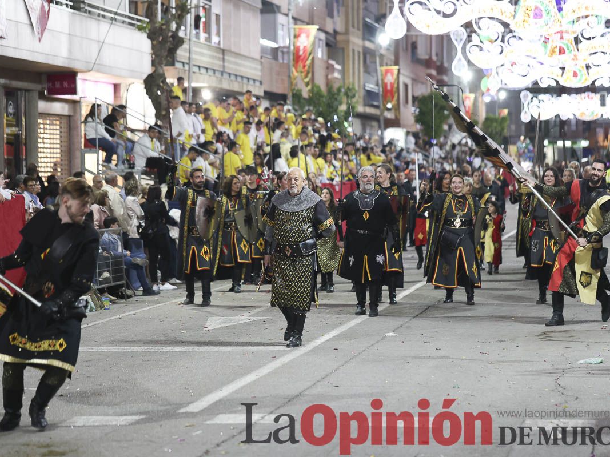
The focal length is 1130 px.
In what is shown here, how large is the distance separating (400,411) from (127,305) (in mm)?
7810

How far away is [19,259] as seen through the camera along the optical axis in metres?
7.51

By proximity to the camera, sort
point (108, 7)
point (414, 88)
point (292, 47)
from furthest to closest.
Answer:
1. point (414, 88)
2. point (292, 47)
3. point (108, 7)

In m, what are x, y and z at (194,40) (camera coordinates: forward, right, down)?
(33.05, -3.23, -5.52)

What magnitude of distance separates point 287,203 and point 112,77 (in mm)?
15622

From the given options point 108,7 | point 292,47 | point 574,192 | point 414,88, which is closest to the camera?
point 574,192

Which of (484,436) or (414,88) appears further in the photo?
(414,88)

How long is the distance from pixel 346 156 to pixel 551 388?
70.1 feet

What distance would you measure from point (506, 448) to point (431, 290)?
31.9 feet

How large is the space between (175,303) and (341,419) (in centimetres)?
781

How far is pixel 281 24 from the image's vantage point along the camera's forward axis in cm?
4322

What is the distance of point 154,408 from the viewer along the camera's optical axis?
7.90 meters

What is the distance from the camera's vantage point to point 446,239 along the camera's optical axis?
14686 mm

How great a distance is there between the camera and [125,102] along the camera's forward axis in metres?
27.5

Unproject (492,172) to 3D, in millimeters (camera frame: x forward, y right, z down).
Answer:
(33487, 5559, -1669)

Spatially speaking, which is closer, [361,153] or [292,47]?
[361,153]

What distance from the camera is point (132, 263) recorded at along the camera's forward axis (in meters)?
15.9

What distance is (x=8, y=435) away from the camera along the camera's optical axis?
23.6 ft

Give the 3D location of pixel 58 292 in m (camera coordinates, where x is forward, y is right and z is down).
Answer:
(7.42, -1.62, 0.42)

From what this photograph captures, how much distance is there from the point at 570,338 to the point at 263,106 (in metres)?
29.8

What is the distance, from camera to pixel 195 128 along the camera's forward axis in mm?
23586

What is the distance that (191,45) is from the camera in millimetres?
29053

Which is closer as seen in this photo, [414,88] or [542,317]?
[542,317]
